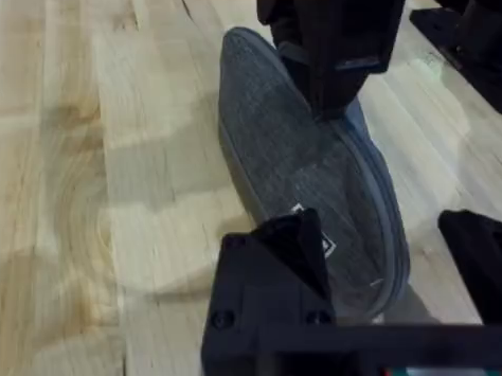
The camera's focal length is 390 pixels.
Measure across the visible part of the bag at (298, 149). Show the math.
True span: about 21.6 cm
Endpoints: (245, 29), (373, 316)
Apparent span = sqrt((373 - 245)^2 + (316 - 29)^2) = 314 px
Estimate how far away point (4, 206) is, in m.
0.270
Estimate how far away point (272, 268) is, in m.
0.128
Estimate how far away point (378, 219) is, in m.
0.202
